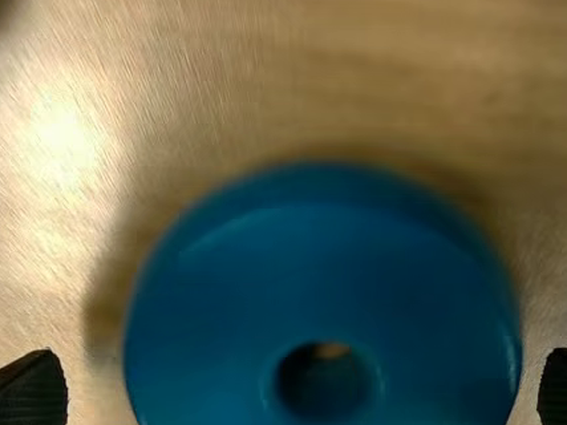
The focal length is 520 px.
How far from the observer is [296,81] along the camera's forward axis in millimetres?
85

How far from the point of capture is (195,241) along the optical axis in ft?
0.241

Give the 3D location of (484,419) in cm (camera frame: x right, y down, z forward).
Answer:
(3.1, 3.2, 8.0)

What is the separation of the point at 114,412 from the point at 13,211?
47 mm

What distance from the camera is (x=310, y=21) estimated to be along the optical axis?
82 millimetres

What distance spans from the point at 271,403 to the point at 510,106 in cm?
6.2

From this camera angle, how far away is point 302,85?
8.5 cm

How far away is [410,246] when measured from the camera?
0.070 meters

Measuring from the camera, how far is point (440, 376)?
0.077 metres

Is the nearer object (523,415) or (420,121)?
(420,121)

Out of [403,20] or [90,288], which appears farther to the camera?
[90,288]

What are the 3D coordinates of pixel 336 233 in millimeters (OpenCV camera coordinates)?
(7, 3, 70)

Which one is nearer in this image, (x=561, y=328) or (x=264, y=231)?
(x=264, y=231)

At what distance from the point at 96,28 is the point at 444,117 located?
2.34 inches

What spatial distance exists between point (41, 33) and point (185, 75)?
0.96 inches

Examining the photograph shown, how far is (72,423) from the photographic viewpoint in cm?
11.3

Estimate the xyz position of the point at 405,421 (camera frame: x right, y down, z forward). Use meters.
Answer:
(0.019, 0.032, 0.080)

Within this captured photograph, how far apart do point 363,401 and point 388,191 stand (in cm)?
3.3

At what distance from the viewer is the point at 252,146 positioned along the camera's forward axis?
0.293ft

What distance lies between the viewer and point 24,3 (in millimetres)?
83

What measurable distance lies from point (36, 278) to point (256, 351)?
5.0 centimetres
